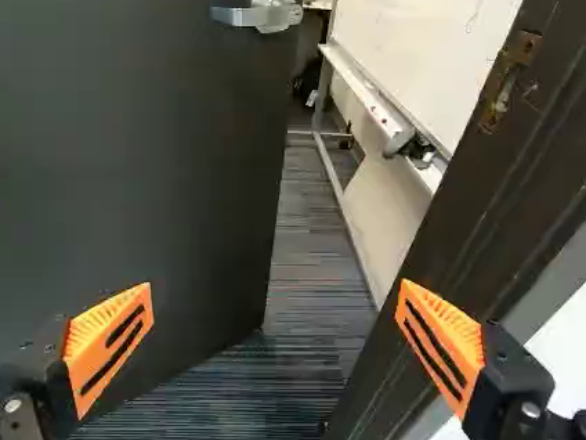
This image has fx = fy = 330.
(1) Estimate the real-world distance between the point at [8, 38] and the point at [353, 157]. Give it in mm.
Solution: roughly 2096 millimetres
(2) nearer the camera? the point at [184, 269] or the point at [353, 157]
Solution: the point at [184, 269]
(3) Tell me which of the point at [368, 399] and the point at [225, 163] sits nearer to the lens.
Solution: the point at [368, 399]
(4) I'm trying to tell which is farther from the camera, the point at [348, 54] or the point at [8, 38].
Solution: the point at [348, 54]
